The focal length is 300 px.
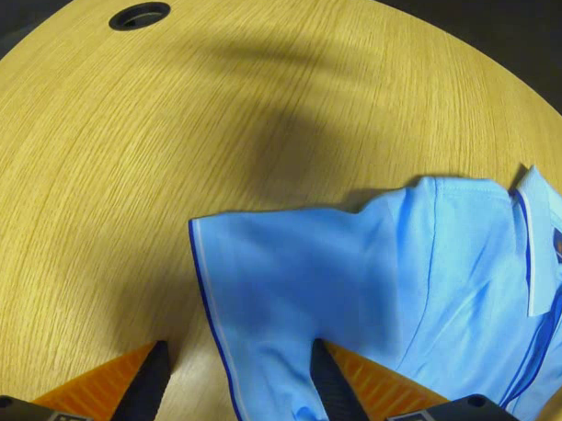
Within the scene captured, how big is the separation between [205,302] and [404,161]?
0.156 m

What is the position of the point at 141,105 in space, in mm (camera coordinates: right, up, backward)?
(-87, 80, -164)

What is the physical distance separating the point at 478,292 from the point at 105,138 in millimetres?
268

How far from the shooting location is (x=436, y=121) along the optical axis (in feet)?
0.640

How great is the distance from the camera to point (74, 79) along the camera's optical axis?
0.163 metres

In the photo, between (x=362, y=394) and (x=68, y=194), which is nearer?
(x=362, y=394)

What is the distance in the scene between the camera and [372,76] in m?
0.197

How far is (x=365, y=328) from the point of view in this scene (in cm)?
14.6

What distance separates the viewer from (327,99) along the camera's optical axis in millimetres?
184

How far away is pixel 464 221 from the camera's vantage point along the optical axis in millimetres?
170

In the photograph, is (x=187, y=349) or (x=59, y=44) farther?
(x=59, y=44)

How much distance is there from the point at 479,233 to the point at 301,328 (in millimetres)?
141

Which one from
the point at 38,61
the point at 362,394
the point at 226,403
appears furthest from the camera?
the point at 38,61

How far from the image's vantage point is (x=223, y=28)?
192 millimetres

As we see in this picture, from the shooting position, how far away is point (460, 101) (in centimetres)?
20.7

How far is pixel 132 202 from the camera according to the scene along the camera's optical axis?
0.488 ft

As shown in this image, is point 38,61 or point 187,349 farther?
point 38,61

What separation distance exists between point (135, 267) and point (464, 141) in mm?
250

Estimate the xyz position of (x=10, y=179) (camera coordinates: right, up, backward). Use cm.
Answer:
(-18.3, 3.1, -13.8)

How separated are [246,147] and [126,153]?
72 mm

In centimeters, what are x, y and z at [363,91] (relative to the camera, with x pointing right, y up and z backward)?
(6.2, 9.8, -19.1)

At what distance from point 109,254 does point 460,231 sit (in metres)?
0.215

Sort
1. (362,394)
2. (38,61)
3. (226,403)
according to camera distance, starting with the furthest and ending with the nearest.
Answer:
(38,61)
(226,403)
(362,394)
